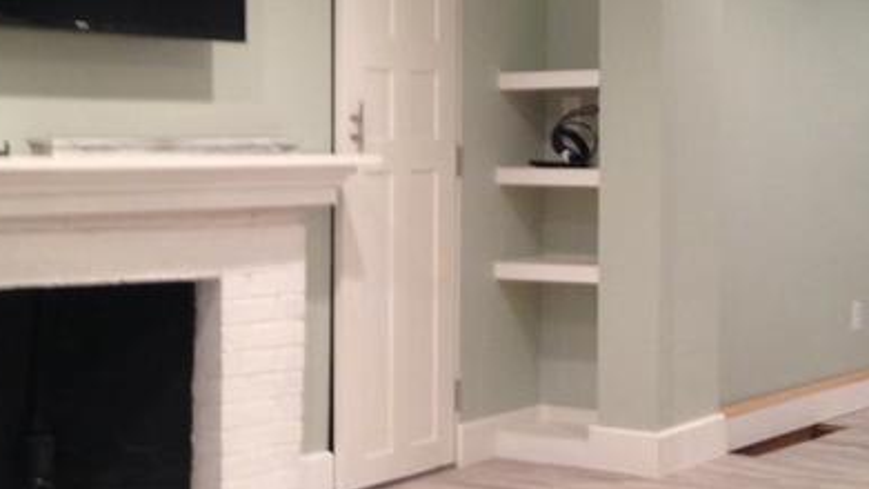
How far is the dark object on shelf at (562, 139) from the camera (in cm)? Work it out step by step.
Opposite edges: (579, 104), (579, 168)
True size ≈ 23.4 cm
Apparent size = 168 − 104 = 64 px
Focal length ≈ 1610 px
Distance = focal length × true size / apparent size = 1610 × 23.4 / 64 = 588.7 cm
